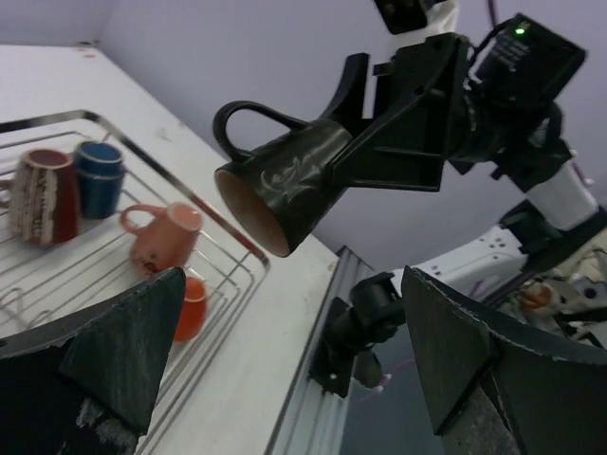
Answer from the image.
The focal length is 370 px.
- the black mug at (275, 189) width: 78 mm
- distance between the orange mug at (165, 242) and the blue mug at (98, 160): 118 mm
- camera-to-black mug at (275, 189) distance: 208 mm
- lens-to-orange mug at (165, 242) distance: 428 mm
